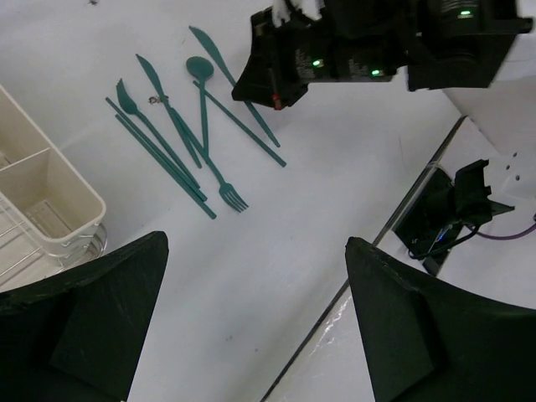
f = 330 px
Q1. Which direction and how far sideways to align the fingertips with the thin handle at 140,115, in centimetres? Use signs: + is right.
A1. -16.8

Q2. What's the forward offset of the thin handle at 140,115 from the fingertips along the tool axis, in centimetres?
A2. 28.8

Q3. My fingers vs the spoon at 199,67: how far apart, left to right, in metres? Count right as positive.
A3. -0.101

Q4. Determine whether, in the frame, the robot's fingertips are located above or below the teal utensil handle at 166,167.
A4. Below

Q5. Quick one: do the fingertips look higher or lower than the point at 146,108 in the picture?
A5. Lower

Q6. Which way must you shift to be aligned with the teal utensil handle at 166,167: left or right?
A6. left

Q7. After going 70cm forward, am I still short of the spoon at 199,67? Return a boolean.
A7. False

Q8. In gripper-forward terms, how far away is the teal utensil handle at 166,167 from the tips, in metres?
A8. 0.234

